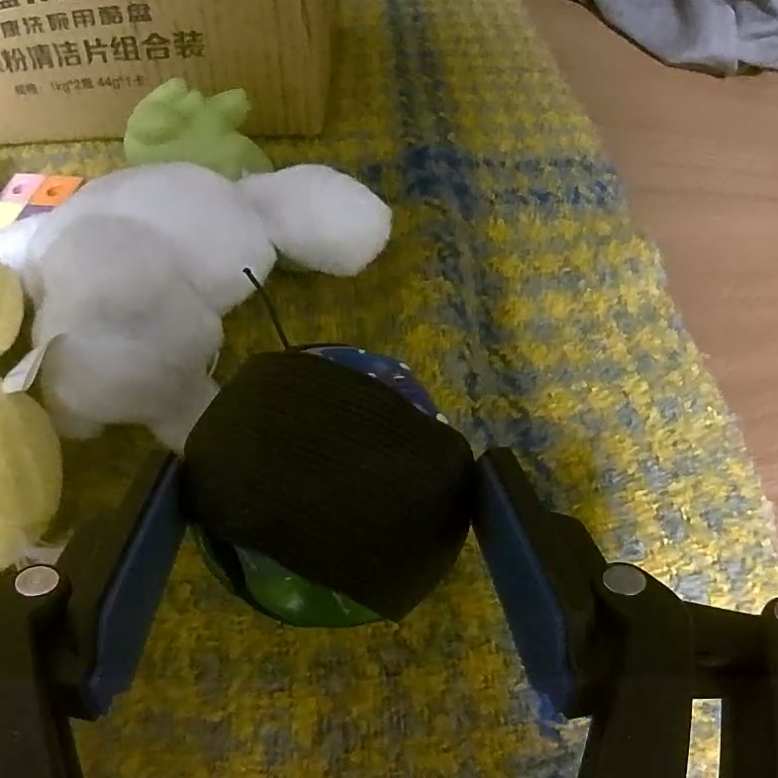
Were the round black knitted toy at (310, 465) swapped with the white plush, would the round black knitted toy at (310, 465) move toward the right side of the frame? no
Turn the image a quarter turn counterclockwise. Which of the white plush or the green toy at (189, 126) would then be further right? the white plush
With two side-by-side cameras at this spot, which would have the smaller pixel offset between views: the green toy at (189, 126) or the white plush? the green toy
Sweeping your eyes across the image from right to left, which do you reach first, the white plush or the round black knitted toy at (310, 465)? the round black knitted toy
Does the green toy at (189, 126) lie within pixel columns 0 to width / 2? yes
